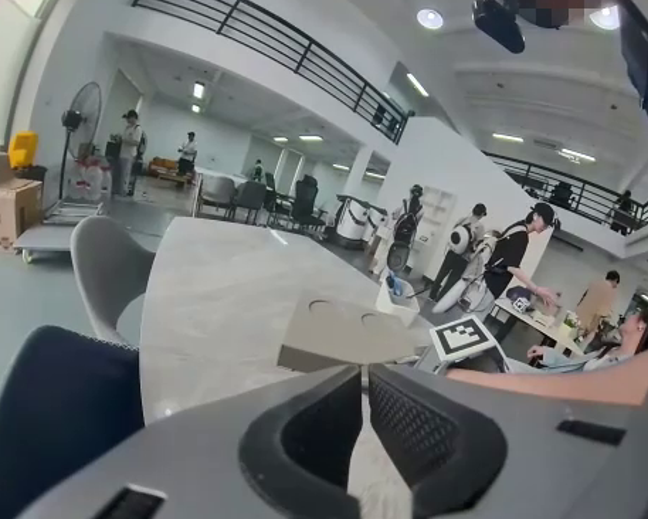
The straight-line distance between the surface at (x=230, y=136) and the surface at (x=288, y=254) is 661.5 cm.
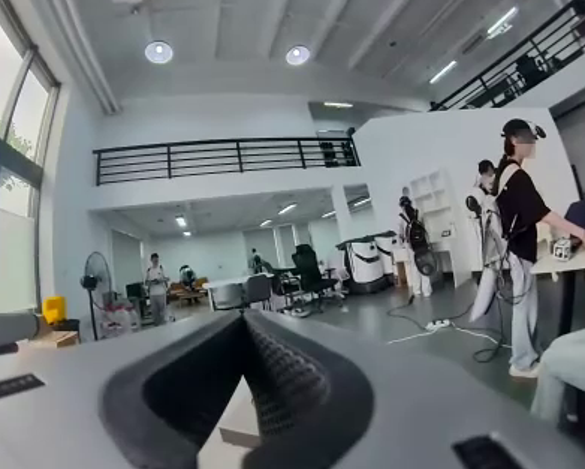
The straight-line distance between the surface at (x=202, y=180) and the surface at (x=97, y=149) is 238.3 cm.
